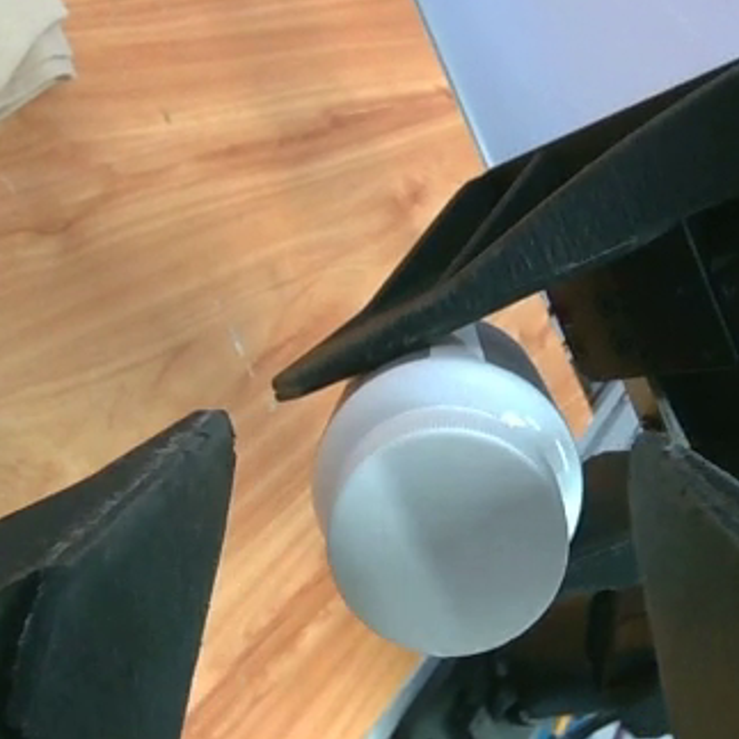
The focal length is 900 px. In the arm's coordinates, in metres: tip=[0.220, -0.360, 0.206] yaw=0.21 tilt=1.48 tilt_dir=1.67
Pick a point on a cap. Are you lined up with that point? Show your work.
Cap: pixel (447, 515)
Where the gripper would land if it went straight down: (428, 446)
Offset right in the picture: about 0.000 m
Offset up in the picture: about -0.013 m
Picture right, in the arm's axes = (cos(yaw), sin(yaw)) = (cos(0.21), sin(0.21)) = (0.978, 0.208)
Picture up, in the arm's axes = (-sin(yaw), cos(yaw)) = (-0.208, 0.978)
Move = offset right * picture right + offset up * picture up = 0.000 * (0.978, 0.208) + (-0.013) * (-0.208, 0.978) = (0.003, -0.013) m
Goal = tip + move = (0.220, -0.360) + (0.003, -0.013) = (0.223, -0.373) m
Length of the move = sqrt(0.003^2 + (-0.013)^2) = 0.013 m
Lined up (within 0.02 m)? 0.013 < 0.02, so yes
